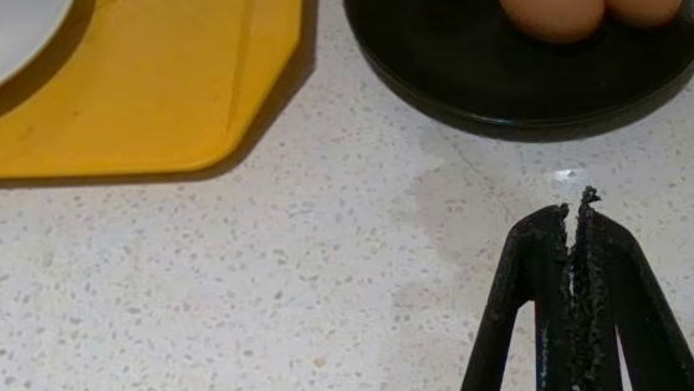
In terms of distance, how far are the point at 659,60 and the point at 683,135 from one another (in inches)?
1.68

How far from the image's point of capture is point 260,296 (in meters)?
0.370

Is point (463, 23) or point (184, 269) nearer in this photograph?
point (184, 269)

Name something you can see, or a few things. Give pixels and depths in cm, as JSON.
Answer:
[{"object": "black plate", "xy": [463, 62], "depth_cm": 43.5}]

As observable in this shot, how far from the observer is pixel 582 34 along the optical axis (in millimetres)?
416

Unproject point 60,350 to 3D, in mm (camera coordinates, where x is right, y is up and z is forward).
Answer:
(-121, -68, 365)

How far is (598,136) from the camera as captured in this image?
406 mm

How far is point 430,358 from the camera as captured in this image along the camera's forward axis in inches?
13.53

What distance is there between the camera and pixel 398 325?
13.95 inches

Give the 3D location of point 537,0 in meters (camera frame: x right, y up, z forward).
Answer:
(0.099, 0.100, 0.415)

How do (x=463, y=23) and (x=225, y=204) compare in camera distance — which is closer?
(x=225, y=204)

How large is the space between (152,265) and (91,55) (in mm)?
141

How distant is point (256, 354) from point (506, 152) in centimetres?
15.8

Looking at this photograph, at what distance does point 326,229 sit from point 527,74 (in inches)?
5.43

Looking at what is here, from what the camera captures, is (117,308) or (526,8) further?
(526,8)

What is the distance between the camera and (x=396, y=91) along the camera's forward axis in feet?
1.428

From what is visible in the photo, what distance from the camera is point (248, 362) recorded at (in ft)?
1.156

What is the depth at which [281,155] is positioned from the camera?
41.7 cm
